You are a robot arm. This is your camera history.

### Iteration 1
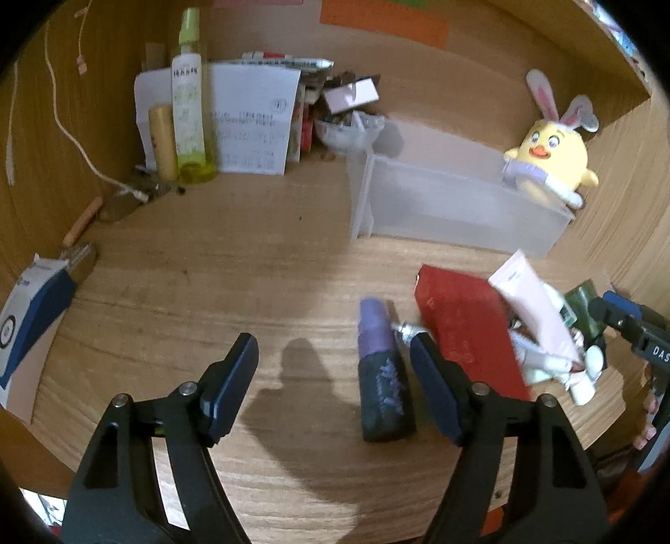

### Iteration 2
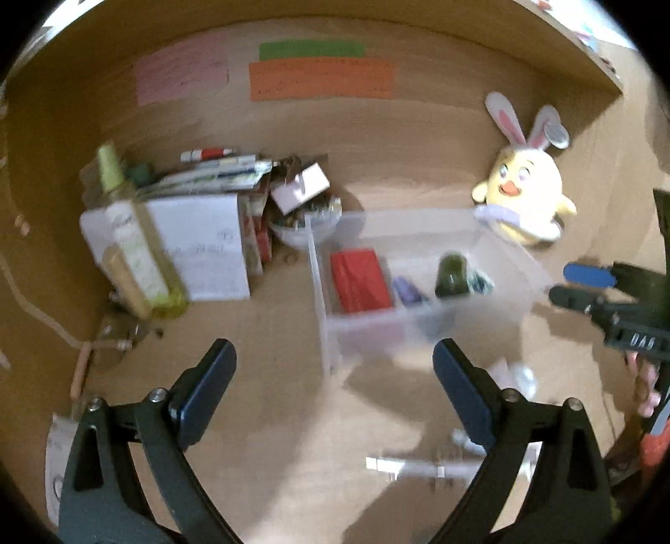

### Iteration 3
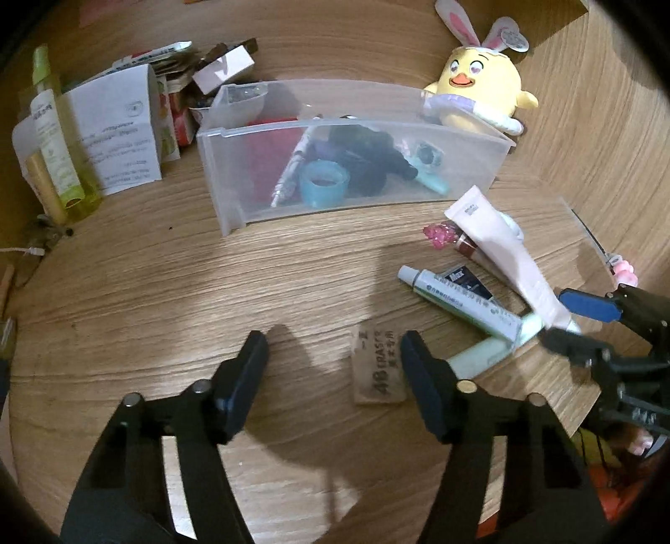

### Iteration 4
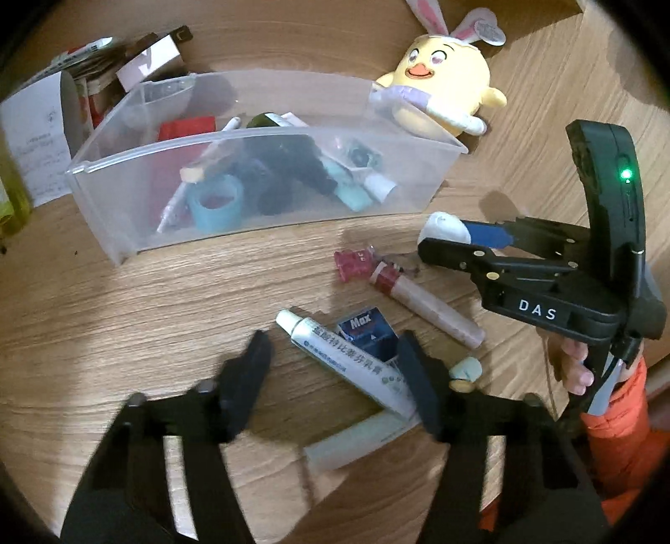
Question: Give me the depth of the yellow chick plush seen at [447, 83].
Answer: Approximately 24.5 centimeters.

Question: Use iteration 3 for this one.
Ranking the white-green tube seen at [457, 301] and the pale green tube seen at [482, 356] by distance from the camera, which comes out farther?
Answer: The white-green tube.

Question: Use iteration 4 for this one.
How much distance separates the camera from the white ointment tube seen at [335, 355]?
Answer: Approximately 11.3 centimeters.

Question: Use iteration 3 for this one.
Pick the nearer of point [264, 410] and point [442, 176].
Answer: Point [264, 410].

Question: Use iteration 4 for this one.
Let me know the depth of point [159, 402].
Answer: Approximately 6.2 centimeters.

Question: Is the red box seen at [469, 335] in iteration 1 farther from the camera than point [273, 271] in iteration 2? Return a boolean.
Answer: False

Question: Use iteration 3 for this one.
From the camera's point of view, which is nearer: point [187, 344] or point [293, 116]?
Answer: Point [187, 344].

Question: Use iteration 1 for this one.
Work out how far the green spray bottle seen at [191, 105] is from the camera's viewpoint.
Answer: Approximately 20.1 centimeters.

